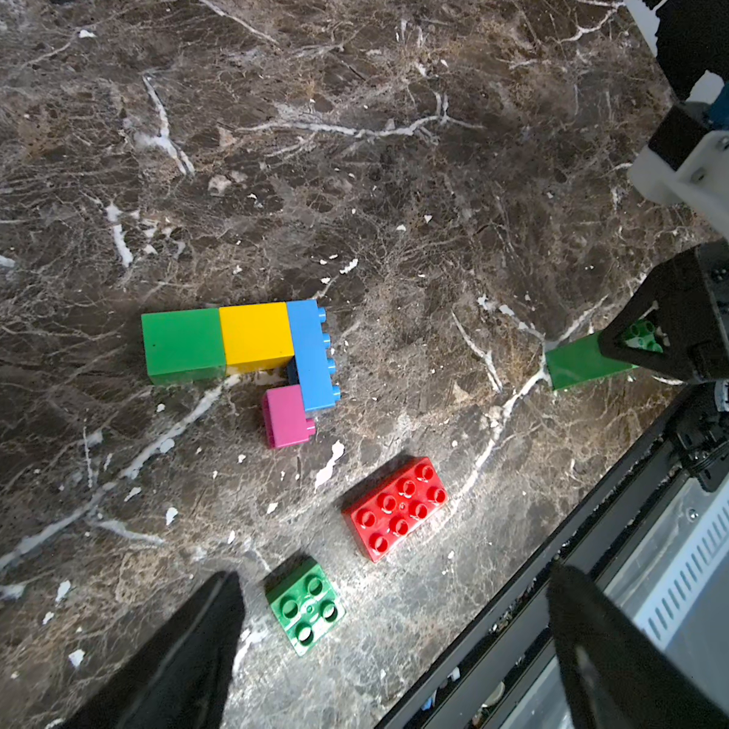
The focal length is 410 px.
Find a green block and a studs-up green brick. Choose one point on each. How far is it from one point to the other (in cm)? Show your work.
Green block: at (183, 335), depth ≈ 22.2 cm
Studs-up green brick: at (304, 601), depth ≈ 22.7 cm
Difference in the image plane ≈ 15.2 cm
Depth difference = 22.7 - 22.2 = 0.5 cm
Distance = sqrt(difference in the image plane^2 + depth difference^2) = sqrt(15.2^2 + 0.5^2) = 15.2 cm
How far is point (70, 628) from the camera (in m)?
0.20
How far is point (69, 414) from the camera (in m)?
0.22
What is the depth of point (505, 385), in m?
0.34
